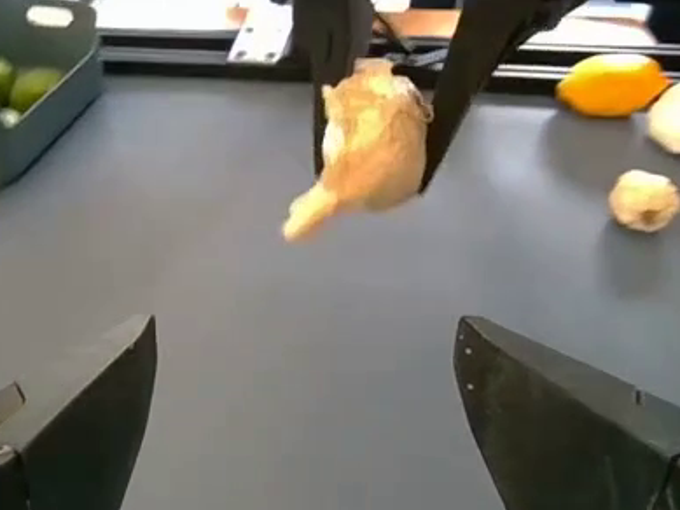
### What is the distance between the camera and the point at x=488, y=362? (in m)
Roughly 0.101 m from the viewpoint.

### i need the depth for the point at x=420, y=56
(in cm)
The point at x=420, y=56 sits about 54.2 cm away.

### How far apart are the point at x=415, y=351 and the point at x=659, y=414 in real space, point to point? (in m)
Estimated: 0.275 m.

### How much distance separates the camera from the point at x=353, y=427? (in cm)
Close to 30.9 cm.

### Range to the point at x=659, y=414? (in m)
Maybe 0.072 m.

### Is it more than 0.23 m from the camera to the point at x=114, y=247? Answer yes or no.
yes

